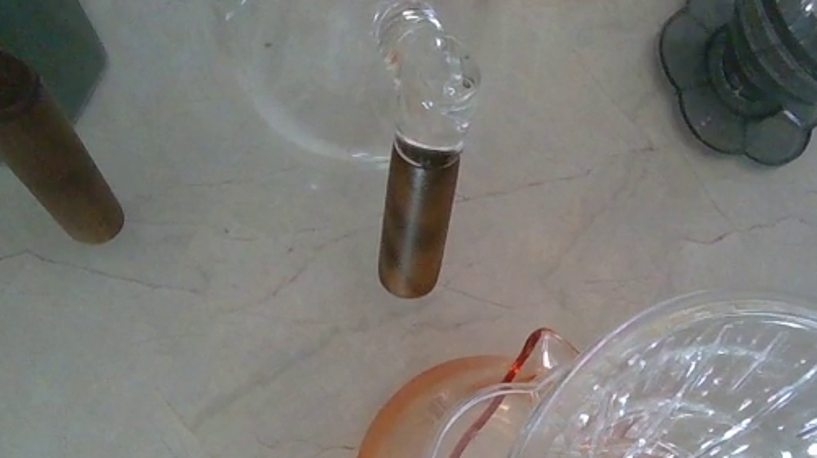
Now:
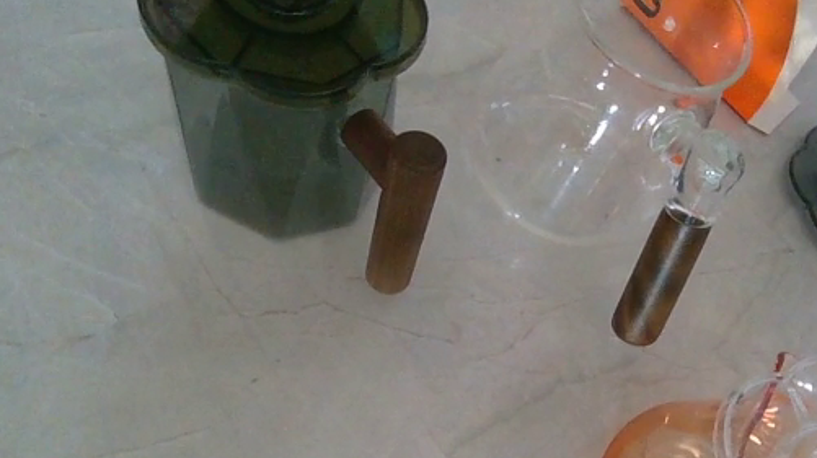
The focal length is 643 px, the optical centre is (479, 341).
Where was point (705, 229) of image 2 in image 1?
[452, 166]
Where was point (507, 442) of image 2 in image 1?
[266, 408]
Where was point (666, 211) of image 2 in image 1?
[396, 145]
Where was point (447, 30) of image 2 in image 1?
out of view
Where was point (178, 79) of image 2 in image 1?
out of view
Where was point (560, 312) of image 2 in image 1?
[341, 245]
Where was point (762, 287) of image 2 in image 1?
[609, 199]
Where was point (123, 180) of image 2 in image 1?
out of view
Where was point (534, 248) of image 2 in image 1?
[311, 164]
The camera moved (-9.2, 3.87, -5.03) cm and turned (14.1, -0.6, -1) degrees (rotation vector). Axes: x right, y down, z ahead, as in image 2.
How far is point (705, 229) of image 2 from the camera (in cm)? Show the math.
In image 1: (452, 166)
Lens distortion: small
With the camera's turn undone = (452, 166) rotated by (-14.1, 0.6, 1) degrees = (461, 328)
Disparity in x = 461 − 705 = -244 px
Pixels from centre = 461 − 479 = -18 px
Depth = (focal length × move right − pixels from centre × move ahead) / disparity = (643 × (-9.2) − (-18) × (-5.03)) / (-244) = (-5915.6 − 90.54) / (-244) = -6006.14 / (-244) = 24.6 cm
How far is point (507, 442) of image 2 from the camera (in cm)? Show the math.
In image 1: (266, 408)
Lens distortion: small
With the camera's turn undone = (266, 408) rotated by (-14.1, 0.6, 1) degrees = (259, 571)
Disparity in x = 259 − 507 = -248 px
Pixels from centre = 259 − 479 = -220 px
Depth = (focal length × move right − pixels from centre × move ahead) / disparity = (643 × (-9.2) − (-220) × (-5.03)) / (-248) = (-5915.6 − 1106.6) / (-248) = -7022.2 / (-248) = 28.3 cm
